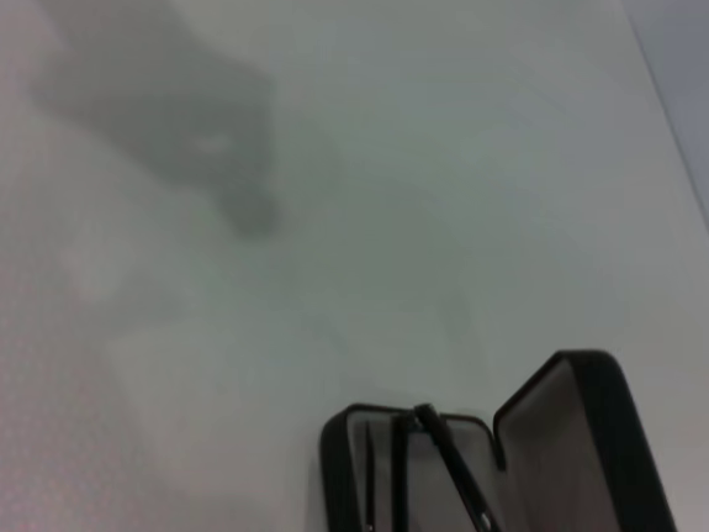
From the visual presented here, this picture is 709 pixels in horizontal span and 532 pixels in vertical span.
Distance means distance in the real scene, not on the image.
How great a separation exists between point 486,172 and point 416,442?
17.2cm

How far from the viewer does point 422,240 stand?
0.320 m

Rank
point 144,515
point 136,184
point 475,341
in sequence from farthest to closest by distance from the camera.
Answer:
point 475,341
point 136,184
point 144,515

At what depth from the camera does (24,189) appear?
0.227m

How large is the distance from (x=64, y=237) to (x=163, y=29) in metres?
0.106

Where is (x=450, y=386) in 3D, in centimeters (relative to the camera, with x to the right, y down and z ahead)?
(3.7, 4.7, 28.8)

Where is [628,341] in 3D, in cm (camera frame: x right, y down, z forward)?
(13.7, 3.8, 37.6)

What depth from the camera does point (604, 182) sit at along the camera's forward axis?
44.2 centimetres

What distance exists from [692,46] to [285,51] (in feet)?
1.008

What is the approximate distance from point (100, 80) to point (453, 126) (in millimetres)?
179

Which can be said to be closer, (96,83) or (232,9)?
(96,83)

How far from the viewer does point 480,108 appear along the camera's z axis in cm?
40.0

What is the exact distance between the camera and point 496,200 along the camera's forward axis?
0.366 meters

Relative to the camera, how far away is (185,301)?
240 millimetres

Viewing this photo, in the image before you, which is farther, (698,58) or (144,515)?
(698,58)

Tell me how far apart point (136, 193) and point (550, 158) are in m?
0.251

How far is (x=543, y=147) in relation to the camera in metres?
0.418

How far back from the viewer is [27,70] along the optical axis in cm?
24.8

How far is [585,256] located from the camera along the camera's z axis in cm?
39.0

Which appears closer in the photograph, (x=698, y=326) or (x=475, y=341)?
(x=475, y=341)

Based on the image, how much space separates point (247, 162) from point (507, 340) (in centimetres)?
13.3

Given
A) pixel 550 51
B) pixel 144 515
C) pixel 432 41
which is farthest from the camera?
pixel 550 51

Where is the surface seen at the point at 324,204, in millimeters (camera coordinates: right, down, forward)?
(-12, -25, 296)
